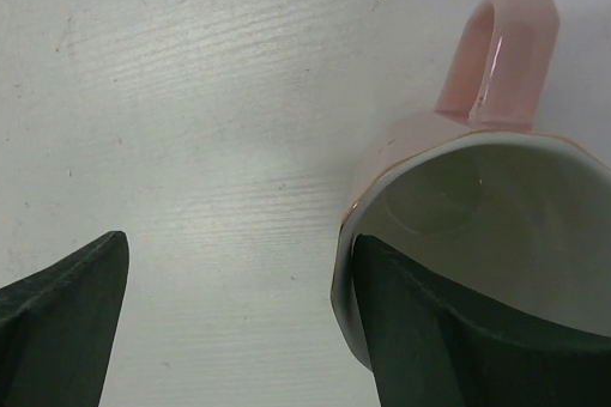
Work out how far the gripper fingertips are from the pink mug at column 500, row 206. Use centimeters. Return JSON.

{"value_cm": 13.1}

